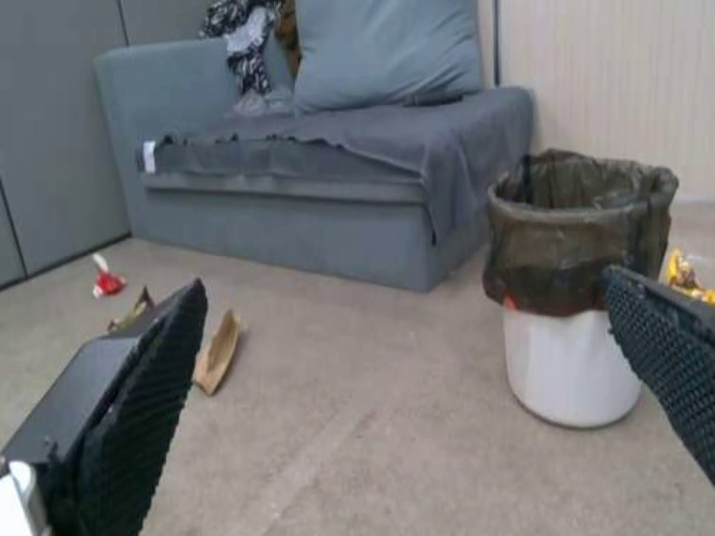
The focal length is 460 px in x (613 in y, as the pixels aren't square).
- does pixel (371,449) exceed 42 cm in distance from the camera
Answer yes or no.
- Yes.
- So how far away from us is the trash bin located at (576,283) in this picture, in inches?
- Looks like 24.6 in.
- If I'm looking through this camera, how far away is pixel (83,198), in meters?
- About 1.753 m from the camera.
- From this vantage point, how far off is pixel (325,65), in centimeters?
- 165.0 cm, roughly.
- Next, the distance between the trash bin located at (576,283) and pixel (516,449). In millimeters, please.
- ~191 mm
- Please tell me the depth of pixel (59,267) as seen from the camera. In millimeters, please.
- About 1693 mm from the camera.
